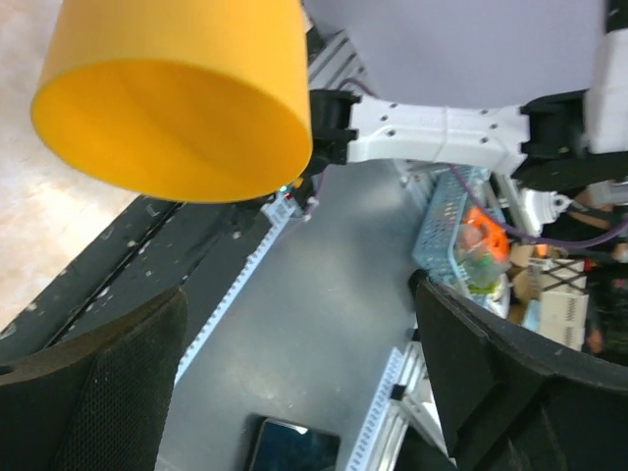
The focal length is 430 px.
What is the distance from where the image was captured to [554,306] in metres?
2.802

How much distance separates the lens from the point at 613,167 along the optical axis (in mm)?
429

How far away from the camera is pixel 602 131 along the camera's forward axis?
40.0cm

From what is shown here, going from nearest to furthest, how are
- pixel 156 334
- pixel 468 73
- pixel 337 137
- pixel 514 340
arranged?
1. pixel 514 340
2. pixel 156 334
3. pixel 337 137
4. pixel 468 73

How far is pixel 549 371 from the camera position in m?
0.073

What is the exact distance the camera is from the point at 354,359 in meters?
0.698

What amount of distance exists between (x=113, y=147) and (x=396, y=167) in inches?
29.51

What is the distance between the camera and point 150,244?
1.502ft

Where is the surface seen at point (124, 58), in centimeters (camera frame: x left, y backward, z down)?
(4.3, -9.6, -4.1)

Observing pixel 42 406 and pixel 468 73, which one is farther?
pixel 468 73

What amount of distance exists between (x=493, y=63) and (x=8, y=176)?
691 mm

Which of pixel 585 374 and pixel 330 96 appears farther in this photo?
pixel 330 96

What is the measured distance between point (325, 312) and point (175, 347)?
21.03 inches

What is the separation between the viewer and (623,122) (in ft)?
1.260

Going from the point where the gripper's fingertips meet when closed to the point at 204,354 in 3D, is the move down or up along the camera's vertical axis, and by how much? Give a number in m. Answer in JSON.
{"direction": "down", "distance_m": 0.120}

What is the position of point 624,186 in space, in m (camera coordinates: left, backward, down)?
(-0.595, -0.814, -0.093)

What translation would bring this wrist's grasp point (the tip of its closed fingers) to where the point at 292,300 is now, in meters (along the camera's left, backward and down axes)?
(0.028, -0.456, 0.074)

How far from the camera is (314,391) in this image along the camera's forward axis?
62.0 cm

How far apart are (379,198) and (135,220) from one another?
46.5 cm

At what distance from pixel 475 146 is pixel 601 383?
1.447 ft

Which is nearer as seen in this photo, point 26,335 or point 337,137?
point 26,335

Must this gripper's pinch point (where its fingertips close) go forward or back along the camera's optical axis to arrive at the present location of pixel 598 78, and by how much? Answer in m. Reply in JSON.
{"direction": "forward", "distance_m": 0.198}

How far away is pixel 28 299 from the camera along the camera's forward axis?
1.213 ft

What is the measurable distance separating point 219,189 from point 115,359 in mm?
89

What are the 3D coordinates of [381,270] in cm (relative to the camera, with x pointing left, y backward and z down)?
(-12.2, -77.7, 6.4)

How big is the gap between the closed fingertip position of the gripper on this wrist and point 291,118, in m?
0.059

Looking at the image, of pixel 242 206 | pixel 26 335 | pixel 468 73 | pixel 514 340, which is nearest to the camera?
pixel 514 340
